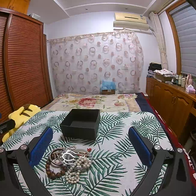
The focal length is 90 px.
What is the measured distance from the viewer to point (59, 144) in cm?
27.7

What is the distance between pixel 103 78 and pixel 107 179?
2141mm

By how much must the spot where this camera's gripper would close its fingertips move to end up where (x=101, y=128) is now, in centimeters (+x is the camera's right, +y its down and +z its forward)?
(2.4, 7.8, 23.4)

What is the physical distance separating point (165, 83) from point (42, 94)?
2.055 metres

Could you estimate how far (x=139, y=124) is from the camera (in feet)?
1.175

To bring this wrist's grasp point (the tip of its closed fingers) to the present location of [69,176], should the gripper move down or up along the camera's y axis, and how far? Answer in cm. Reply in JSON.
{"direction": "down", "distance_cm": 15.6}

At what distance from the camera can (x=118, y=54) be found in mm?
1965

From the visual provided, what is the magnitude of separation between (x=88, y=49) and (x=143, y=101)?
1.640m

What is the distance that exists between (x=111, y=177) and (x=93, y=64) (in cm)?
216.5

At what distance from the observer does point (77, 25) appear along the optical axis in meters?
1.765

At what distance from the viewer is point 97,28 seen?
1771mm

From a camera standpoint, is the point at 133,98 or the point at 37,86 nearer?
the point at 37,86

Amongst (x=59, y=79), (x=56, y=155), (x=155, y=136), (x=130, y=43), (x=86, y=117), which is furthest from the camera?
(x=59, y=79)

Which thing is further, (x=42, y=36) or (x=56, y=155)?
(x=42, y=36)

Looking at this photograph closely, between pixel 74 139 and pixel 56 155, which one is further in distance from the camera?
pixel 74 139

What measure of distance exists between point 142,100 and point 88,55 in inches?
60.55

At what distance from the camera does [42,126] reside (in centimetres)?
37.2

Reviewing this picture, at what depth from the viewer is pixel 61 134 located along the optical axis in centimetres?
32.8

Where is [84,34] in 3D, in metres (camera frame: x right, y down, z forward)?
(-0.301, -1.529, 1.837)

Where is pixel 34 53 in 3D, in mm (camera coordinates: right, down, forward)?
(-876, -640, 964)

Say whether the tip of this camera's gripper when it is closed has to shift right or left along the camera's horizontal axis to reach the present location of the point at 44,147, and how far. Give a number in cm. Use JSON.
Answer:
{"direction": "left", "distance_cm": 4.9}

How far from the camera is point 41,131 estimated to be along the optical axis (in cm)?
33.7

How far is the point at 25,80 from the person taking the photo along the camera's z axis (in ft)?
2.848

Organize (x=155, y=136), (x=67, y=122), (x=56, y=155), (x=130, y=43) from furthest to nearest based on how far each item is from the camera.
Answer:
(x=130, y=43) > (x=67, y=122) > (x=155, y=136) > (x=56, y=155)

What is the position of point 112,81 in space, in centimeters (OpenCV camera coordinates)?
(35.4, -39.2, 218.9)

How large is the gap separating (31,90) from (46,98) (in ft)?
1.165

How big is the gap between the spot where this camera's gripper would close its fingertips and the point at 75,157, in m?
0.159
